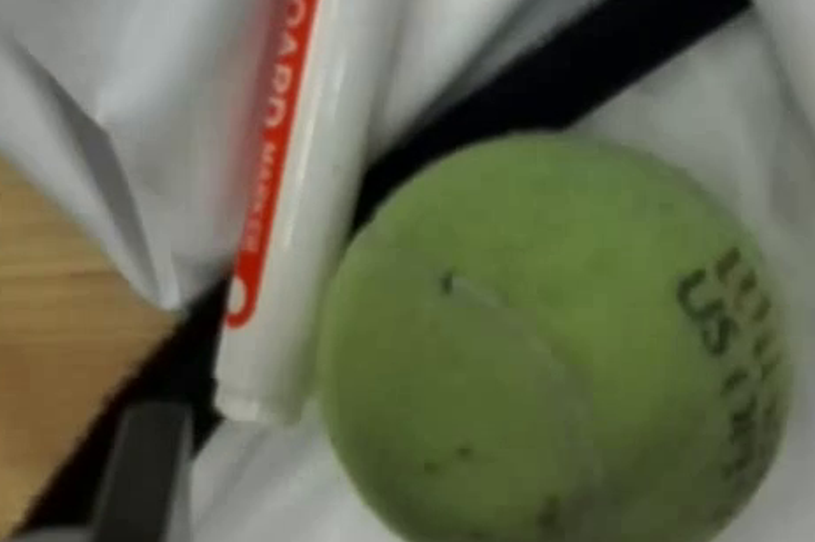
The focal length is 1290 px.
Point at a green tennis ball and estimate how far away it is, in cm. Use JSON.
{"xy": [550, 315], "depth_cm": 15.1}
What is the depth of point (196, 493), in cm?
21.0
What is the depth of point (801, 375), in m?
0.195
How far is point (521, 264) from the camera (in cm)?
15.3
